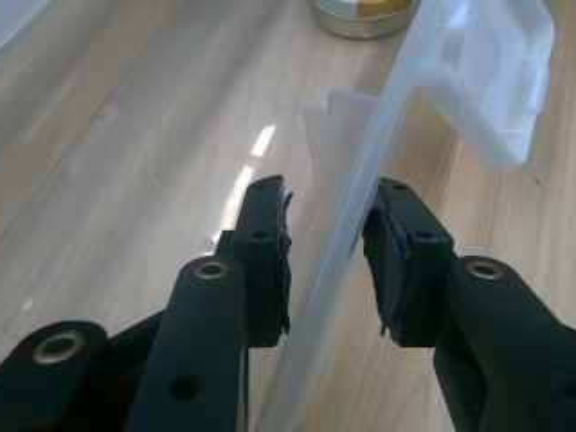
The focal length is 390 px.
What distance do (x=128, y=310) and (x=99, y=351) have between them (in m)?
0.128

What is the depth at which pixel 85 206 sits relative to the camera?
20.6cm

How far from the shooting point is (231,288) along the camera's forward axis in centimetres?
7.0

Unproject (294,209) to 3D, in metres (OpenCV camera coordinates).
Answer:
(0.003, -0.003, 0.189)

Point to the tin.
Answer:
(360, 17)

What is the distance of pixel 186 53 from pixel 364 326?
0.195 metres

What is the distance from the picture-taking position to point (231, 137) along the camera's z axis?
0.212 metres

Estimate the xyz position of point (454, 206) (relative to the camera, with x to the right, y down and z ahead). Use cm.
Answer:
(7.7, -0.5, 17.8)

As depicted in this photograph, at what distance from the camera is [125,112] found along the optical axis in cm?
23.1

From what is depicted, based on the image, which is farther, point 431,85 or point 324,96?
point 324,96

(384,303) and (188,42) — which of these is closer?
(384,303)

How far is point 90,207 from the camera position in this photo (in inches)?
8.07

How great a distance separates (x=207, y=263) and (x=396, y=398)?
0.359 feet

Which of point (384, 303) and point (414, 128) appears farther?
point (414, 128)

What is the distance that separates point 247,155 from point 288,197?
3.7 centimetres

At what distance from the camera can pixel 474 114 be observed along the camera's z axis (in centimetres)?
11.0

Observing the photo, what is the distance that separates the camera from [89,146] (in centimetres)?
22.3

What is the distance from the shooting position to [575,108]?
7.52 inches
